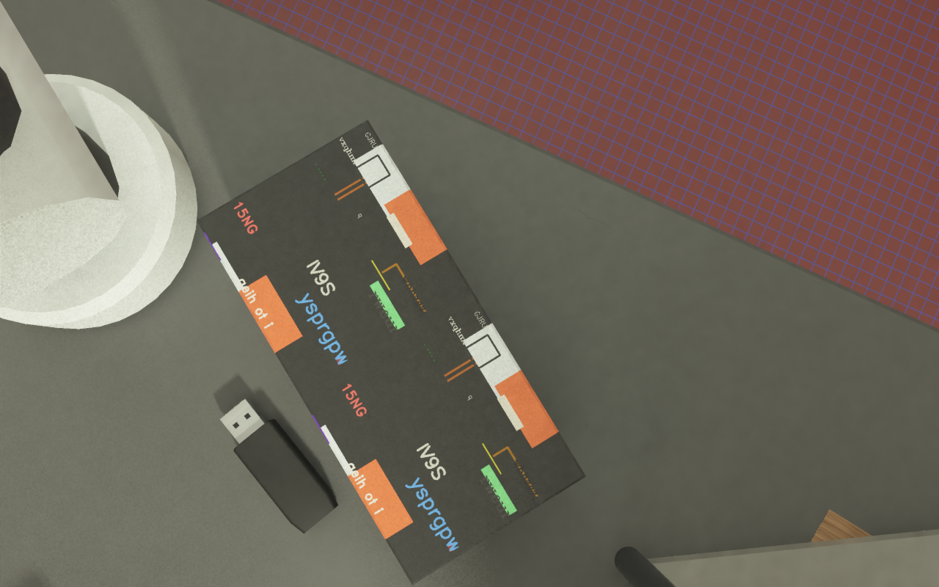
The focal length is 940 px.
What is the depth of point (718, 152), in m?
1.207
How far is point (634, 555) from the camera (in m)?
0.331
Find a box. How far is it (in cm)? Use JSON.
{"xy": [391, 351], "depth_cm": 27.5}
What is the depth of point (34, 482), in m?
0.348
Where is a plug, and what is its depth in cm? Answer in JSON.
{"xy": [279, 467], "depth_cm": 34.1}
